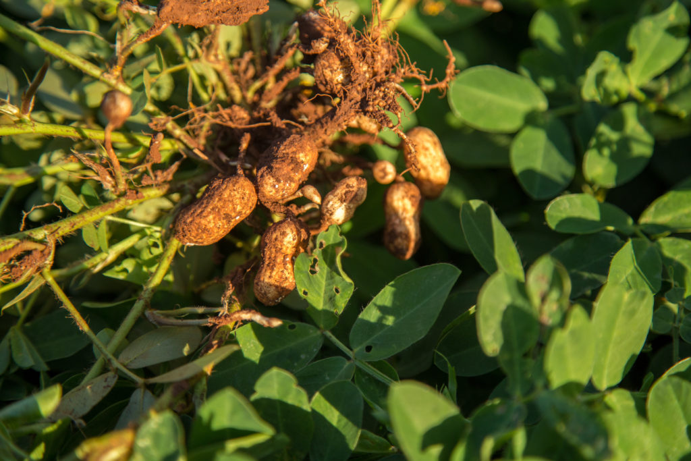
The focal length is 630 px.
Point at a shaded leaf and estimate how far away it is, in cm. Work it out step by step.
Position in the image: (402, 312)
Endpoints: (355, 355), (452, 265)
Span in pixels = √((452 − 355)² + (355 − 265)²) = 132 px
True span ≈ 5.1 cm
Depth = focal length × true span / span in pixels = 630 × 5.1 / 132 = 24.3 cm
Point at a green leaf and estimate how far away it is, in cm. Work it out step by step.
Position in the image: (266, 354)
Endpoints: (209, 380), (318, 330)
Span in pixels = √((318 − 209)² + (380 − 330)²) = 120 px
True span ≈ 4.6 cm
Depth = focal length × true span / span in pixels = 630 × 4.6 / 120 = 24.1 cm
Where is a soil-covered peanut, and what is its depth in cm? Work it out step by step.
Position in the image: (280, 260)
Endpoints: (265, 304), (293, 218)
Span in pixels = √((293 − 265)² + (304 − 218)²) = 90 px
True span ≈ 3.6 cm
Depth = focal length × true span / span in pixels = 630 × 3.6 / 90 = 25.2 cm
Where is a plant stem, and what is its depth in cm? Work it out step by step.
Position in the image: (137, 306)
Endpoints: (86, 382), (178, 239)
Span in pixels = √((178 − 86)² + (382 − 239)²) = 170 px
True span ≈ 6.8 cm
Depth = focal length × true span / span in pixels = 630 × 6.8 / 170 = 25.2 cm
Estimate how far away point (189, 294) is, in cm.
29.0
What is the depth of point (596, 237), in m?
0.283
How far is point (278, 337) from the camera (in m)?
0.248
